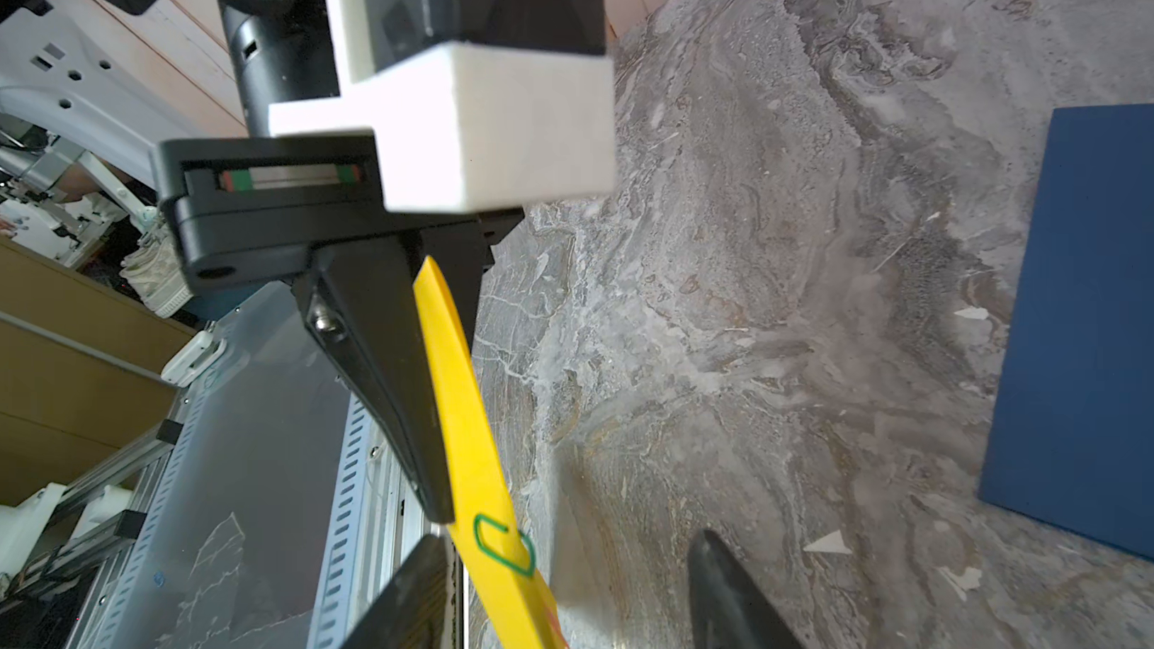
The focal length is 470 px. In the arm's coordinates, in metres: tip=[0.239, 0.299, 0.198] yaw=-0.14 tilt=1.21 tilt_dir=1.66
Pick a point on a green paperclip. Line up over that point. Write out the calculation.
Green paperclip: at (504, 544)
Where the gripper would land: (779, 645)
Gap right in the image: about -0.023 m
Gap up in the image: about 0.007 m
Image right, in the arm's axes = (cos(yaw), sin(yaw)) = (cos(-0.14), sin(-0.14)) = (0.990, -0.140)
Image up, in the arm's axes = (-sin(yaw), cos(yaw)) = (0.140, 0.990)
Move = gap right * image right + gap up * image up = -0.023 * (0.990, -0.140) + 0.007 * (0.140, 0.990) = (-0.022, 0.010) m
Goal = tip + move = (0.239, 0.299) + (-0.022, 0.010) = (0.217, 0.309) m
Length of the move = sqrt((-0.022)^2 + 0.010^2) = 0.024 m
Lined up to begin with (within 0.02 m)? 0.024 >= 0.02, so no
